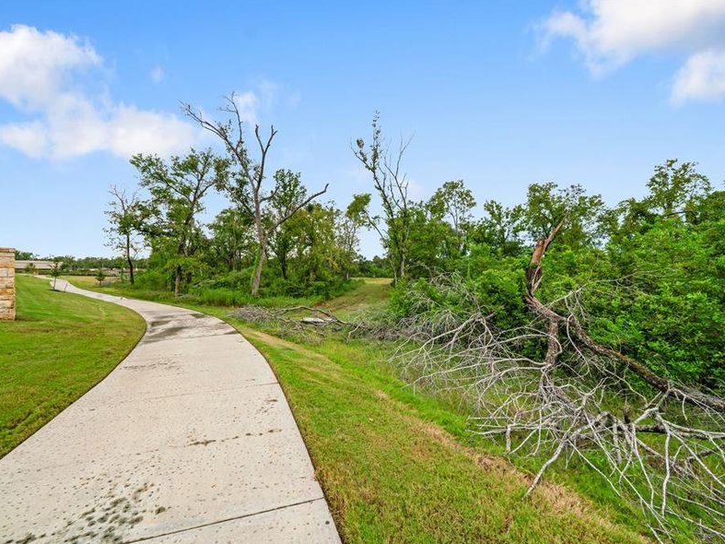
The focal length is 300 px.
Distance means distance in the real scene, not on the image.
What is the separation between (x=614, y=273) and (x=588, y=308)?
4.83ft

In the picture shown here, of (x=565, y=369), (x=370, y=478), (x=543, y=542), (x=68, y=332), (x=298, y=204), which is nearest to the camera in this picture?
(x=543, y=542)

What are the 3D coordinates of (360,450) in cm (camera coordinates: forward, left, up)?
(254, 2, -150)

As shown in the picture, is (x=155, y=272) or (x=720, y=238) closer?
(x=720, y=238)

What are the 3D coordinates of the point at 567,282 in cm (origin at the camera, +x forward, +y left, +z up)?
(574, -378, -19)

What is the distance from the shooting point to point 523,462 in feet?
8.52

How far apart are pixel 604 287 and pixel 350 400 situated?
5115mm

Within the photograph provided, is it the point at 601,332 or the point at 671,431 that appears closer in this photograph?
the point at 671,431

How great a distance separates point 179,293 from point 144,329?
553 inches

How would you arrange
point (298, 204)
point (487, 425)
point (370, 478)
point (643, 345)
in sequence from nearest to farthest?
1. point (370, 478)
2. point (487, 425)
3. point (643, 345)
4. point (298, 204)

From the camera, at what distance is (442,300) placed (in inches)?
301

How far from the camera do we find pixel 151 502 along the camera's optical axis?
191cm

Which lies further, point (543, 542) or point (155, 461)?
point (155, 461)

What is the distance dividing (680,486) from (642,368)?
1.47 meters

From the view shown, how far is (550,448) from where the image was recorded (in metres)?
2.85

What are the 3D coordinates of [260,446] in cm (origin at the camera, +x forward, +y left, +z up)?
(256, 88, -149)

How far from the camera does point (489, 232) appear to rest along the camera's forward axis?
66.9 ft

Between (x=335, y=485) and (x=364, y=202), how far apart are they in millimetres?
21668

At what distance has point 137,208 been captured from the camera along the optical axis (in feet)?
75.1

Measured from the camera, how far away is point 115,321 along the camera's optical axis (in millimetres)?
8852

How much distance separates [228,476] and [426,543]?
143 centimetres

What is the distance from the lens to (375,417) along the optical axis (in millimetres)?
3214

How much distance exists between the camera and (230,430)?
280 centimetres
